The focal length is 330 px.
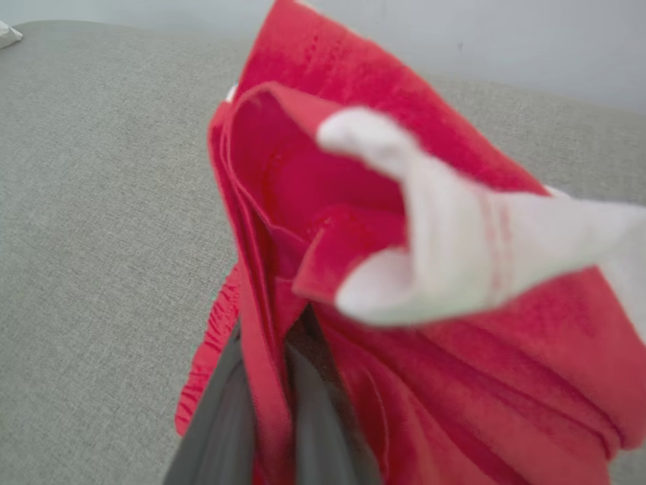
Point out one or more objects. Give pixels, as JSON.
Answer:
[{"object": "red fabric", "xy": [389, 203]}]

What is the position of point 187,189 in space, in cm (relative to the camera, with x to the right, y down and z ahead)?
(-8.4, -3.3, 19.7)

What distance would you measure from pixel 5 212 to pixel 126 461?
18.4cm

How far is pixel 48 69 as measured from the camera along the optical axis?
10.96 inches

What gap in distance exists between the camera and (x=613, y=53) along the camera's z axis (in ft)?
1.05

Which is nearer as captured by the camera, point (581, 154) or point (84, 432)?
point (84, 432)

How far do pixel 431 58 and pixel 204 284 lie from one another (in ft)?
1.23

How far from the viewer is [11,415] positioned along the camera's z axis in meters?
0.15

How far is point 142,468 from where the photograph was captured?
5.39 inches

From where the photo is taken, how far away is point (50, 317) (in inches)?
6.43

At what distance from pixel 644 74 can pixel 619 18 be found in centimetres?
6.3

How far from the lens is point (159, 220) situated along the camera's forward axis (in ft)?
0.61

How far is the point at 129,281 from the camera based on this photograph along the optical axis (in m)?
0.17

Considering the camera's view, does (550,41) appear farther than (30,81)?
Yes

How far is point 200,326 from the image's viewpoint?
6.31 inches

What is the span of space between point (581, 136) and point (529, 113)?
32 millimetres

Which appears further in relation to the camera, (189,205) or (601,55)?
(601,55)

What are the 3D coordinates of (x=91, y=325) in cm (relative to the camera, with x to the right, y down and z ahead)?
(-12.3, 4.4, 16.1)
